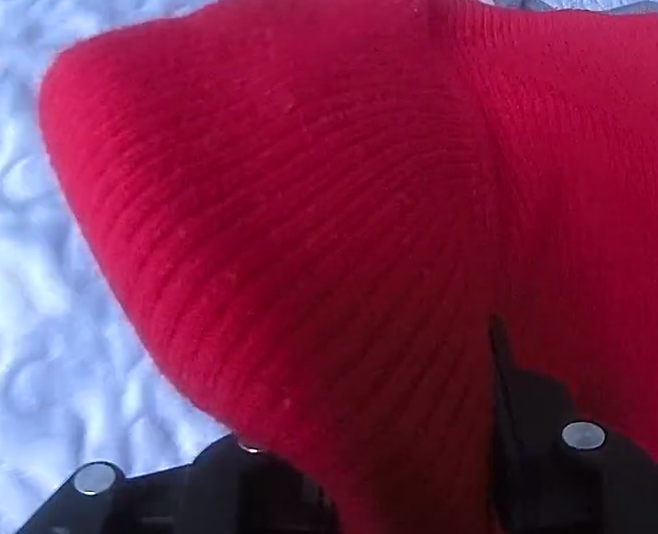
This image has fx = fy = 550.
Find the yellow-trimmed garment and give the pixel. I can't see the yellow-trimmed garment here.
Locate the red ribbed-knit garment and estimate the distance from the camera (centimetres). column 384, row 209, 10 cm
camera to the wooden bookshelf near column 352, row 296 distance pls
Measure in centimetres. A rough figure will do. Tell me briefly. I can't see the wooden bookshelf here.
